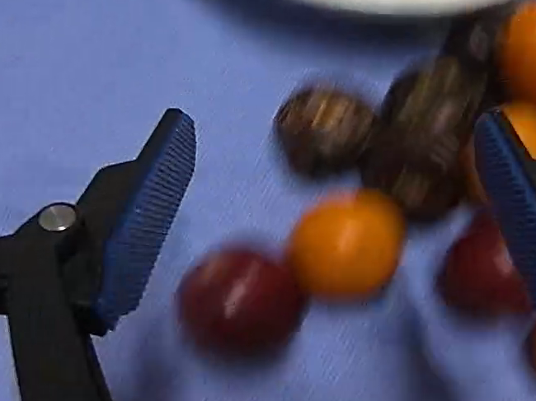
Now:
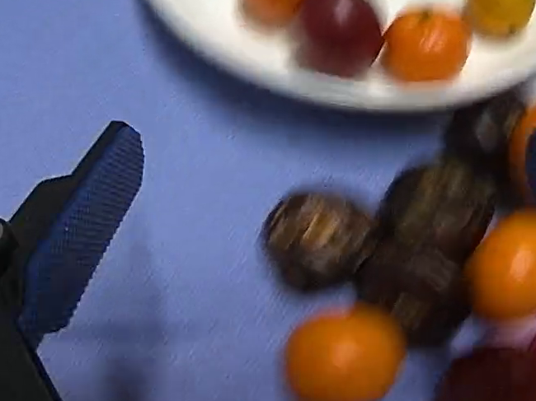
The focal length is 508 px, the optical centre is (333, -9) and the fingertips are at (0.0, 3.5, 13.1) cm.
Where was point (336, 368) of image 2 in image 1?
[339, 255]
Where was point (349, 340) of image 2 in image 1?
[351, 228]
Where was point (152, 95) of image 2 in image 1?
[177, 14]
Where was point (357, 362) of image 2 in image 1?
[358, 249]
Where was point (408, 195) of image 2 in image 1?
[408, 88]
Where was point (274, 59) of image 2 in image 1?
out of view
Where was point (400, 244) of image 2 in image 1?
[400, 131]
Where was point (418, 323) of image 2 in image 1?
[420, 198]
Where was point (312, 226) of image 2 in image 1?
[319, 114]
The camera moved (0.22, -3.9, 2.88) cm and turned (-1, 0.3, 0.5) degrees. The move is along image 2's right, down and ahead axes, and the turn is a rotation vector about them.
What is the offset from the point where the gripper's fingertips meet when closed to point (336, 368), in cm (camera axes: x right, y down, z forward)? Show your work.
In image 1: (339, 255)
Lens distortion: too large to triangulate
Depth ≈ 11.9 cm
Right of the camera ≈ 0.1 cm
Down from the camera ≈ 11.1 cm
From the fingertips = (right, down, depth) - fingertips = (0.1, 11.1, 11.9) - (0.0, 3.5, 13.1) = (0.1, 7.6, -1.2) cm
Would closing now pinch that exact spot? no
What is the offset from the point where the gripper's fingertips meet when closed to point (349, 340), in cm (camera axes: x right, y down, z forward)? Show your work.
In image 1: (351, 228)
Lens distortion: too large to triangulate
Depth ≈ 12.6 cm
Right of the camera ≈ 0.5 cm
Down from the camera ≈ 10.5 cm
From the fingertips = (right, down, depth) - fingertips = (0.5, 10.5, 12.6) - (0.0, 3.5, 13.1) = (0.5, 7.0, -0.5) cm
Would closing now pinch that exact spot? no
